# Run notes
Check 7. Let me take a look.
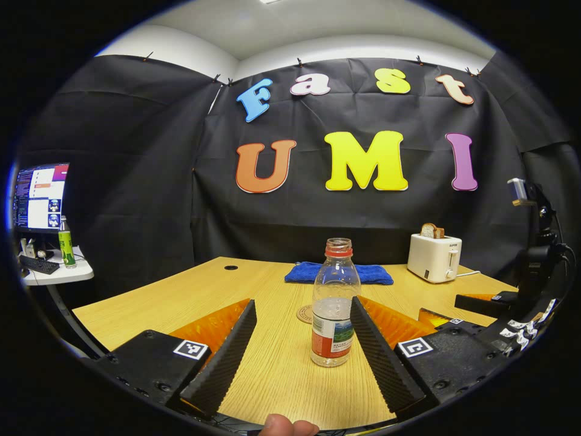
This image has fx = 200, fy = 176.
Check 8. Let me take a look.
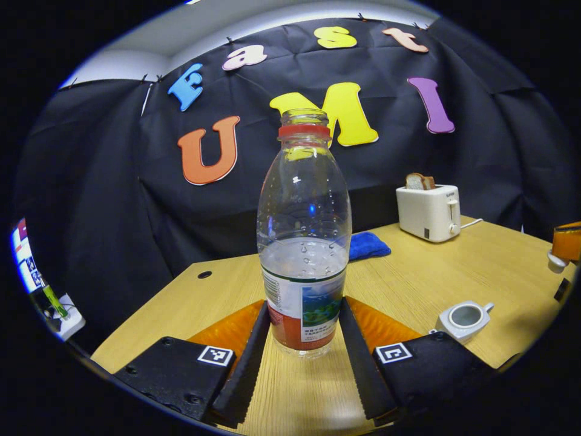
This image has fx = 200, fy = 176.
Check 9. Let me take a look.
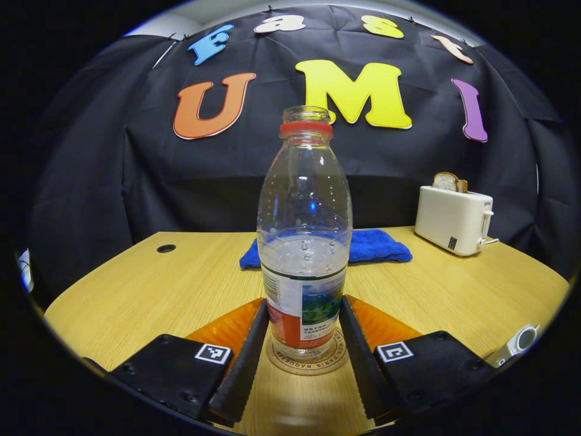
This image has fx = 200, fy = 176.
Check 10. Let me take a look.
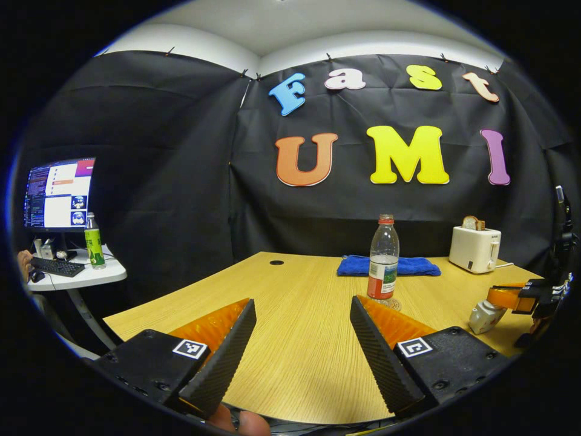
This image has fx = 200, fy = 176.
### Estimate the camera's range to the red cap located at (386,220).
32.6 centimeters.

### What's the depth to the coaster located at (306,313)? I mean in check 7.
35.6 centimeters.

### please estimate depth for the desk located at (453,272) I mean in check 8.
26.2 centimeters.

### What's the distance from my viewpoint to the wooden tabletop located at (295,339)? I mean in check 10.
25.2 centimeters.

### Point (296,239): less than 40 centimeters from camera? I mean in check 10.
No.

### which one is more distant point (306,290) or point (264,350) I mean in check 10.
Point (306,290).

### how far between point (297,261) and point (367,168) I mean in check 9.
45.9 centimeters.

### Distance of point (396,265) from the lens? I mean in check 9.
30.8 centimeters.

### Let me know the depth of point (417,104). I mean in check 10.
59.2 centimeters.

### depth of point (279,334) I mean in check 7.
28.3 centimeters.

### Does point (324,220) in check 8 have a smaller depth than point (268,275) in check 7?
Yes.

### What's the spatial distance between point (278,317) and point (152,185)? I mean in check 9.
64.1 centimeters.

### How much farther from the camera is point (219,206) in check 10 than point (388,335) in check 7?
75.7 centimeters.

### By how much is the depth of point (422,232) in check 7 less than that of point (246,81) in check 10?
38.5 centimeters.

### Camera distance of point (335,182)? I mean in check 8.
10.2 centimeters.

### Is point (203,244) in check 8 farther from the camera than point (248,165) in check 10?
No.

